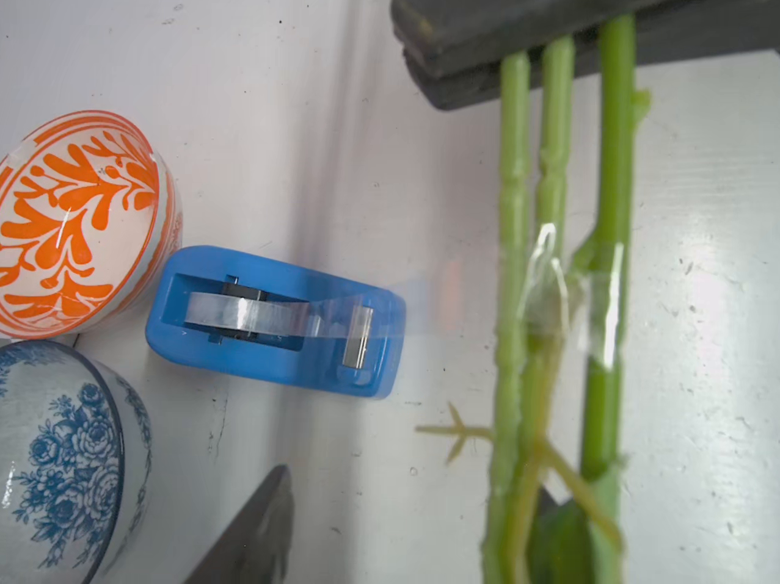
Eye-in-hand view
**How far apart are the jaw tips and the orange-patterned bowl at pixel (72, 227)?**
24.8 cm

**Are you pointing at the tape dispenser at pixel (277, 320) closely enough that the miss is under 2 cm?**
no

**By how much should the gripper move forward to bring its tips level with the tape dispenser at pixel (277, 320)?**
9.2 cm

